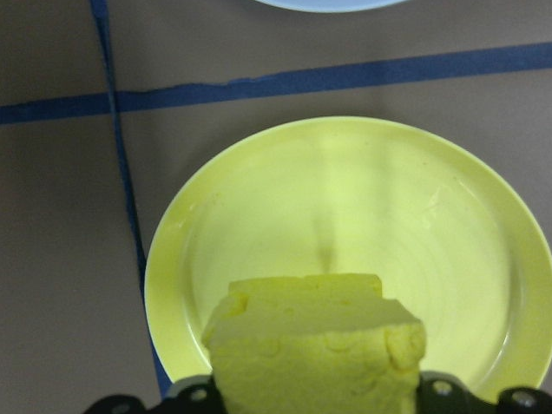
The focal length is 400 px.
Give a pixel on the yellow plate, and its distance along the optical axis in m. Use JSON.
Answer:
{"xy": [354, 250], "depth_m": 0.199}

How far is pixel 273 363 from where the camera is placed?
111 mm

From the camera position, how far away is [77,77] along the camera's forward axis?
0.202 meters

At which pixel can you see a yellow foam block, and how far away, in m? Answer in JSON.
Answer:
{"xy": [315, 345], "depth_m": 0.111}

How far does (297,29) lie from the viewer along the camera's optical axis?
179 millimetres

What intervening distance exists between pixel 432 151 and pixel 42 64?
195 millimetres

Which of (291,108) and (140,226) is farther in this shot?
(140,226)

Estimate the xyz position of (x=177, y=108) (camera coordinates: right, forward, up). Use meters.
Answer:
(-0.048, 0.197, 0.048)

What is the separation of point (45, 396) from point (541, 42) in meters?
0.341

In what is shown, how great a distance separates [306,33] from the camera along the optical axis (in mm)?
178

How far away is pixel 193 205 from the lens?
8.03 inches

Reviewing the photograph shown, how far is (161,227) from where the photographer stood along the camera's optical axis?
0.204 m

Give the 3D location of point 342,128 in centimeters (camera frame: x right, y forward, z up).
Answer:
(3.0, 18.1, 3.5)

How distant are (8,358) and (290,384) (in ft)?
0.777

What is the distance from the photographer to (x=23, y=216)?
0.228 meters

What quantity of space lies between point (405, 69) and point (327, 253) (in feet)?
0.306

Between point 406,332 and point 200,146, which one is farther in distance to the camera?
point 200,146

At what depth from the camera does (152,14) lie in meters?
0.186

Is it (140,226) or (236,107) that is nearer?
(236,107)
